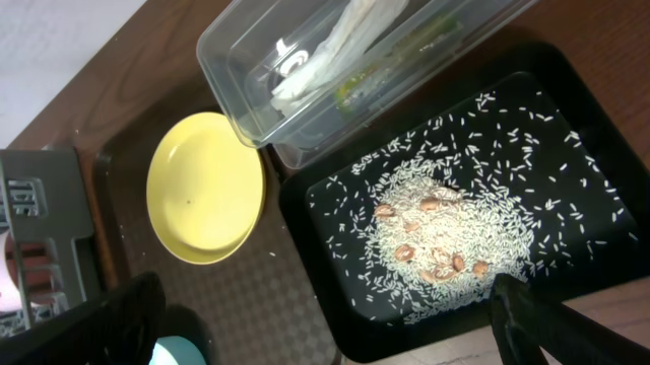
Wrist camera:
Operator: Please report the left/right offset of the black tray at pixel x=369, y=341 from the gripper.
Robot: Right 1.8 in.
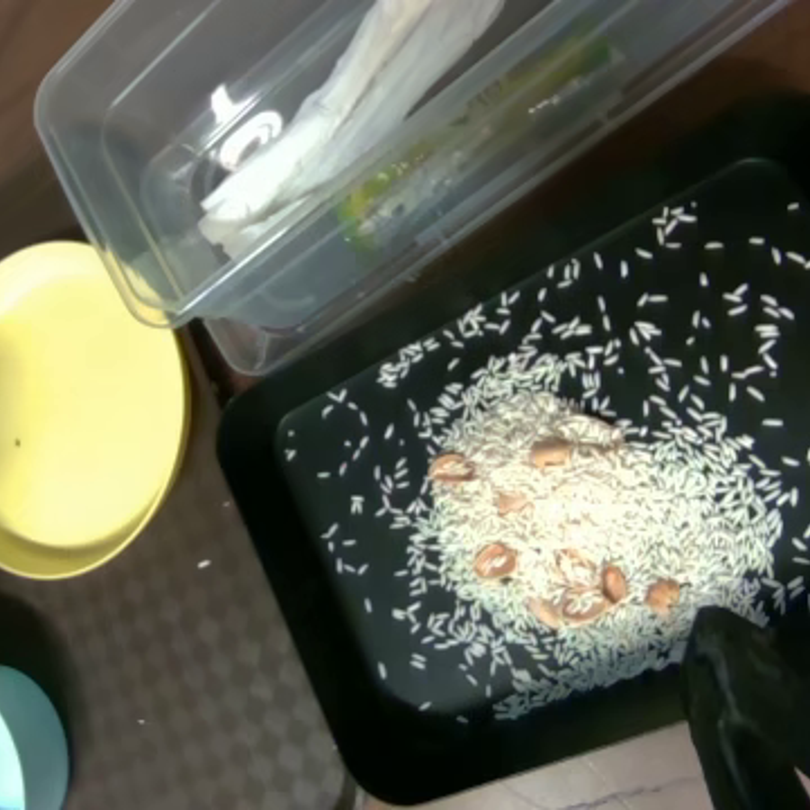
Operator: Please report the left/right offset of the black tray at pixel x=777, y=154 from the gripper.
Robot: Right 6.9 in.
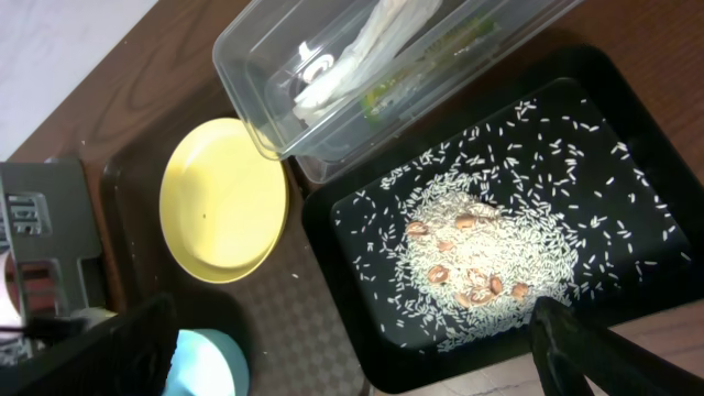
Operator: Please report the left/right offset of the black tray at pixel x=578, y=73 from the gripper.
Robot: Right 6.9 in.
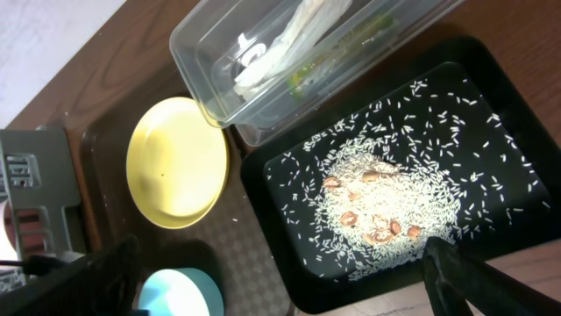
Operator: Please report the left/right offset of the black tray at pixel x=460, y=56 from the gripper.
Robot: Right 6.9 in.
